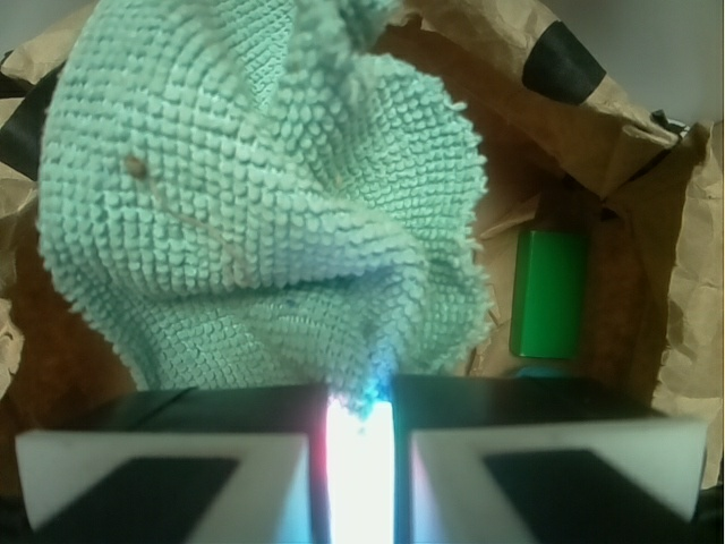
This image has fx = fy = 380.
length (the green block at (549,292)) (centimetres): 6.4
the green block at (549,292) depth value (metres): 0.181
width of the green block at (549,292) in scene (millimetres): 34
